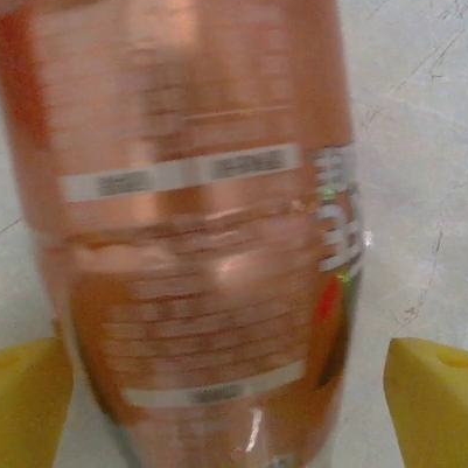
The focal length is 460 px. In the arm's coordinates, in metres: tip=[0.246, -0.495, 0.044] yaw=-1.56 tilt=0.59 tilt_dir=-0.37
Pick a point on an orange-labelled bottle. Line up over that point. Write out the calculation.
Orange-labelled bottle: at (197, 176)
Spot straight below the gripper: (228, 362)
Offset right in the image: about -0.014 m
Offset up in the image: about 0.033 m
Image right, in the arm's axes = (cos(yaw), sin(yaw)) = (cos(-1.56), sin(-1.56)) = (0.011, -1.000)
Image up, in the arm's axes = (-sin(yaw), cos(yaw)) = (1.000, 0.011)
Move = offset right * image right + offset up * image up = -0.014 * (0.011, -1.000) + 0.033 * (1.000, 0.011) = (0.033, 0.014) m
New position = tip + move = (0.246, -0.495) + (0.033, 0.014) = (0.279, -0.481) m
Distance to move = sqrt(0.033^2 + 0.014^2) = 0.036 m
Lined up to begin with (within 0.02 m)? 0.036 >= 0.02, so no
